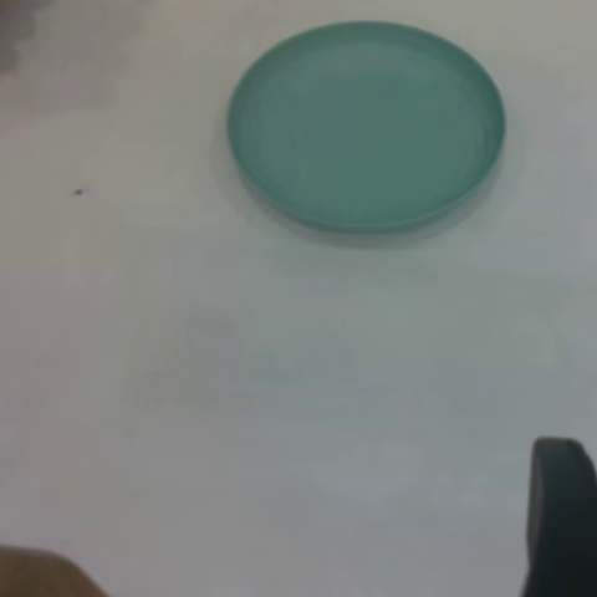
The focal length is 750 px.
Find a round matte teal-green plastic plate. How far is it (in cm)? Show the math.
Pixel: (366, 124)
Endpoints: (229, 127), (504, 127)
Size in pixels = 504 - 229 = 275 px
Real size ≈ 20.3 cm
Depth = focal length · real size / size in pixels = 750 · 20.3 / 275 = 55.4 cm
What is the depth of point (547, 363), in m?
0.483
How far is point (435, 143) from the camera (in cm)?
56.5
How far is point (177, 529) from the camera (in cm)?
42.8
